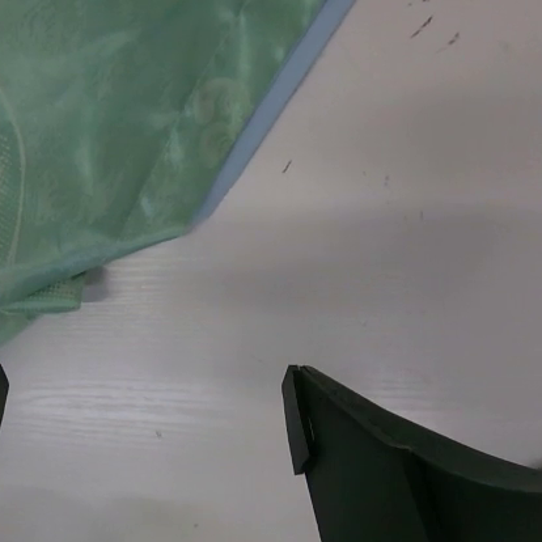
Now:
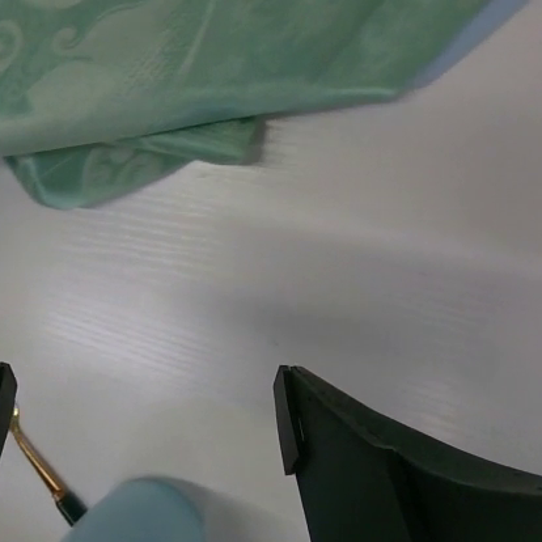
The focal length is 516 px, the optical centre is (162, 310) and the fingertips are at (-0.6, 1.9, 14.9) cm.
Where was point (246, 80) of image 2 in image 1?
[62, 252]
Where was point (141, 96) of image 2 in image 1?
out of view
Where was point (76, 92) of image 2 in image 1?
out of view
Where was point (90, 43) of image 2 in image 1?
out of view
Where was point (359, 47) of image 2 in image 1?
[141, 211]
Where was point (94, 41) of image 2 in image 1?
out of view
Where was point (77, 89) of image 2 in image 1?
out of view
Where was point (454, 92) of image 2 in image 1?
[223, 223]
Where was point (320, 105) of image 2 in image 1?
[125, 253]
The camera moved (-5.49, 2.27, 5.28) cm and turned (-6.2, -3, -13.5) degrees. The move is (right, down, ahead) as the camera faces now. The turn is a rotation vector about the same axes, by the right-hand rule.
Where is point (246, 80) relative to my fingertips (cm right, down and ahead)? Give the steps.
Same point in image 1: (62, 252)
Lens distortion: small
With the camera's turn undone = (62, 252) rotated by (6.2, 3, 13.5) degrees = (111, 177)
Disparity in x = 111 - 246 = -135 px
Pixels from centre = 111 - 162 = -51 px
Depth = (focal length * move right - pixels from centre * move ahead) / disparity = (516 * (-5.49) - (-51) * 5.28) / (-135) = (-2832.84 - (-269.28)) / (-135) = -2563.56 / (-135) = 19.0 cm
Right of the camera = (x - centre x) * depth / focal length = (246 - 162) * 19.0 / 516 = 3.1 cm
Down from the camera = (y - centre y) * depth / focal length = (80 - 310) * 19.0 / 516 = -8.5 cm
From the fingertips = (right, down, depth) - fingertips = (3.1, -8.5, 19.0) - (-0.6, 1.9, 14.9) = (3.7, -10.4, 4.1) cm
Would the fingertips close on that exact spot? no
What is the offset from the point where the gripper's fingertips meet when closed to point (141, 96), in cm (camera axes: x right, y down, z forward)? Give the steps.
Same point in image 1: out of view, so can't triangulate
Depth ~ 18.7 cm
Right of the camera = (x - centre x) * depth / focal length = (141 - 162) * 18.7 / 516 = -0.8 cm
Down from the camera = (y - centre y) * depth / focal length = (96 - 310) * 18.7 / 516 = -7.8 cm
From the fingertips = (right, down, depth) - fingertips = (-0.8, -7.8, 18.7) - (-0.6, 1.9, 14.9) = (-0.2, -9.7, 3.8) cm
Would the fingertips close on that exact spot? no
